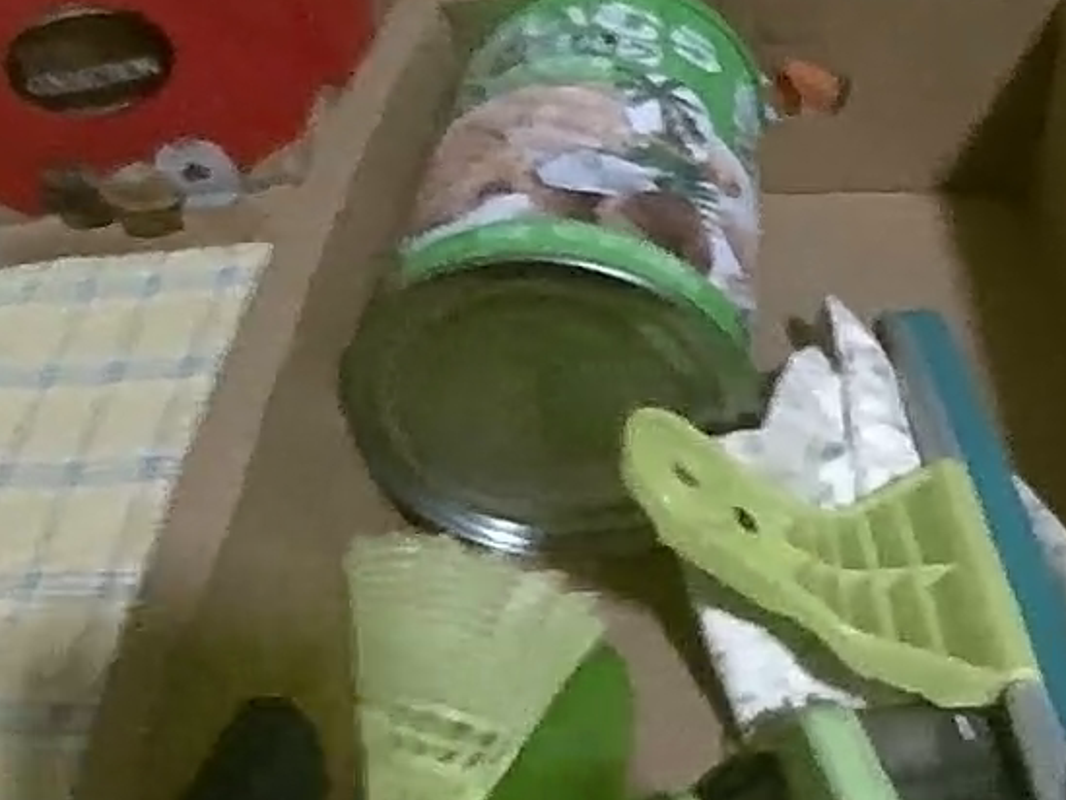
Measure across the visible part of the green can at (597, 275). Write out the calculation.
Real size: about 8.6 cm
Endpoints: (417, 200), (751, 339)
Size in pixels = sqrt((751 - 417)^2 + (339 - 200)^2) = 362 px
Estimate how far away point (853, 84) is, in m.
0.40
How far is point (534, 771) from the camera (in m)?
0.25
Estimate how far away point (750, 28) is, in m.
0.38
